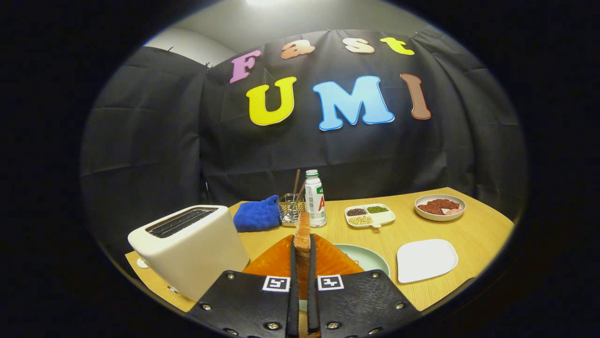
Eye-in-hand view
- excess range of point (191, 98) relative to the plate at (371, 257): 54 cm
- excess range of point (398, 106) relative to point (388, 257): 30 cm
